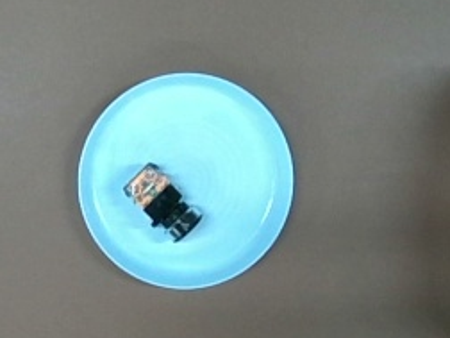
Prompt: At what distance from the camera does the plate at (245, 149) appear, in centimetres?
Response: Its depth is about 60.7 centimetres.

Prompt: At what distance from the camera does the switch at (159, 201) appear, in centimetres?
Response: Its depth is about 58.6 centimetres.

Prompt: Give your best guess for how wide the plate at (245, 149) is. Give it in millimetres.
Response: 188 millimetres, roughly.

